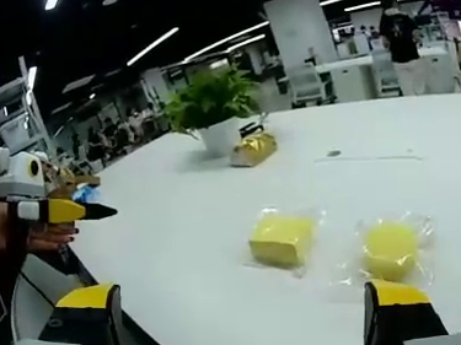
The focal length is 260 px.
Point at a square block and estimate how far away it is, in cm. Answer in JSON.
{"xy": [280, 241], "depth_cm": 36.5}
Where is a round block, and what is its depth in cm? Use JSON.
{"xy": [389, 248], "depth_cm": 27.4}
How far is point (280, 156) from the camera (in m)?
0.787
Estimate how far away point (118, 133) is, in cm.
515.4
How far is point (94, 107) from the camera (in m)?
5.045
